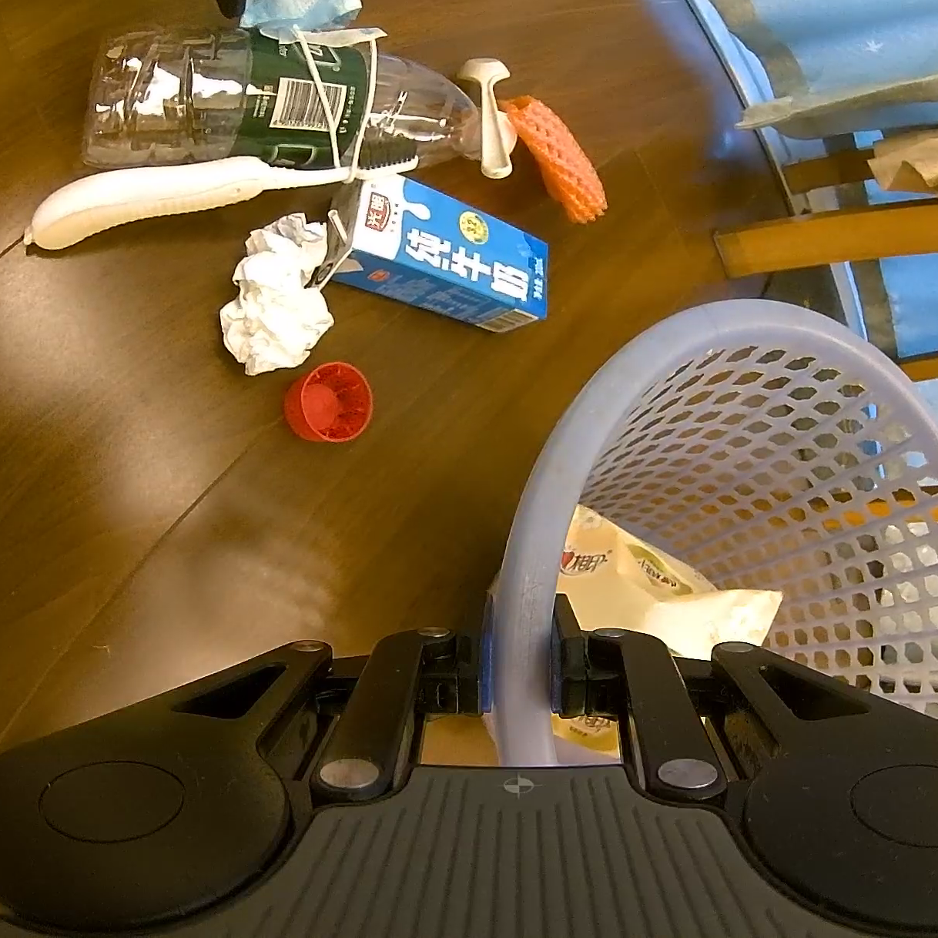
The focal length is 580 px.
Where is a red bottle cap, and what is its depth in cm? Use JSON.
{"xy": [328, 404], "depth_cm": 25.4}
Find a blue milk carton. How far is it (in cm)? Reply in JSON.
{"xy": [410, 244], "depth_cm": 24.4}
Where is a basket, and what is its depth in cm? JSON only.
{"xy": [752, 439], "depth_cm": 22.4}
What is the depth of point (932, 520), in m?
0.194
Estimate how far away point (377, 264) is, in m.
0.240
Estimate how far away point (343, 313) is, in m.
0.263
